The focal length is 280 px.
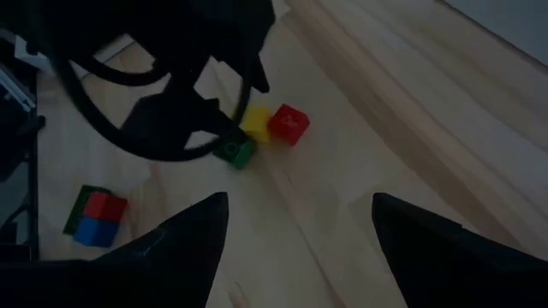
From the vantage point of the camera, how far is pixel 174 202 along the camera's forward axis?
1.076ft

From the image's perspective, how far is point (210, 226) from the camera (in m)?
0.08

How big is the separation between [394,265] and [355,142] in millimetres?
197

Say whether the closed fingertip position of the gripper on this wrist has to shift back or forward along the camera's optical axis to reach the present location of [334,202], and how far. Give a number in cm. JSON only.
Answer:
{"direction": "forward", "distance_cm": 15.4}

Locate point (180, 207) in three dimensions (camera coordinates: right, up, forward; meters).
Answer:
(-0.113, -0.061, 0.322)

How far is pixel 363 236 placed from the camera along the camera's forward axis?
0.24 metres

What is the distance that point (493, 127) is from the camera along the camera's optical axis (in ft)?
0.78

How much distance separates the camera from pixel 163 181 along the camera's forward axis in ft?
1.13

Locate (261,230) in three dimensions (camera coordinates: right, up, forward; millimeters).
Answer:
(-16, -75, 277)

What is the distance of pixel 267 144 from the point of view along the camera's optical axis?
31.3 cm

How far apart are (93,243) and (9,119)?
386 mm

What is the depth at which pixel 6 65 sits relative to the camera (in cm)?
51.6

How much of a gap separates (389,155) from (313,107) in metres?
0.10

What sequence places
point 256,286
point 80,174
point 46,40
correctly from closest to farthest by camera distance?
point 46,40, point 256,286, point 80,174

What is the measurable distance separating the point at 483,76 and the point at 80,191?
1.564ft

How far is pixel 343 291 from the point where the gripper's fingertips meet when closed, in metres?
0.16

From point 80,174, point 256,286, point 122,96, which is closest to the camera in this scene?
point 256,286

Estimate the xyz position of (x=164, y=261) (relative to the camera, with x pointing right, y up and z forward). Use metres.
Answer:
(-0.024, -0.023, 0.059)

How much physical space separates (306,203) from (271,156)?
0.07 meters

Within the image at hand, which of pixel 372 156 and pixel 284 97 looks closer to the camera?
pixel 372 156

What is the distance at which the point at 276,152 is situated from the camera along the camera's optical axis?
1.000ft

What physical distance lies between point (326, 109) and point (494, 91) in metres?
0.15

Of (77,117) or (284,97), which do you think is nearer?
(284,97)

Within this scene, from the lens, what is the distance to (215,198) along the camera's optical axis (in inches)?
3.88

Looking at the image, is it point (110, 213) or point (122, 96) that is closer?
point (110, 213)

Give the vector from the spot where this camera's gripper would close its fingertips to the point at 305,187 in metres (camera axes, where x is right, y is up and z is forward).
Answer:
(0.017, -0.014, 0.169)

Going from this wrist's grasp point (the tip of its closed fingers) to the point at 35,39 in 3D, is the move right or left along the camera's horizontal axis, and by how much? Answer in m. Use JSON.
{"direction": "left", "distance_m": 0.113}
